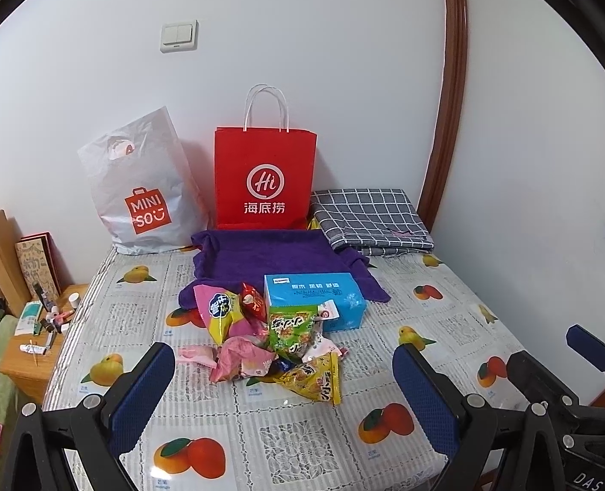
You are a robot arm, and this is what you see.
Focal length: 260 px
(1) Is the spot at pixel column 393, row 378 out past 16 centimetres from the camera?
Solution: yep
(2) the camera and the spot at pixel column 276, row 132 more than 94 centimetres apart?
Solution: nope
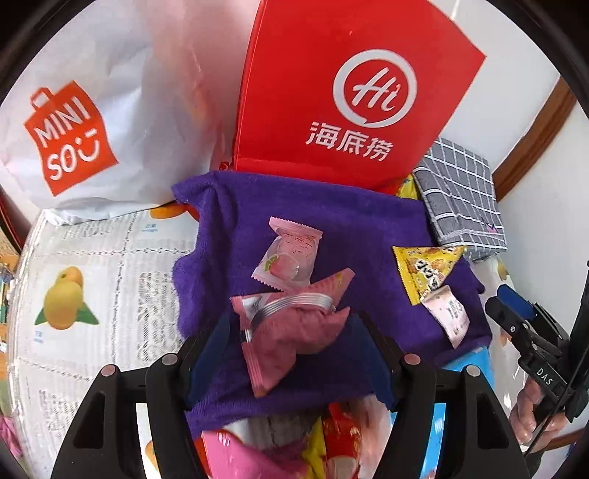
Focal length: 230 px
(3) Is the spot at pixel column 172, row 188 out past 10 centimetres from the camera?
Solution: yep
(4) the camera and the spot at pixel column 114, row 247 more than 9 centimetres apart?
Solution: yep
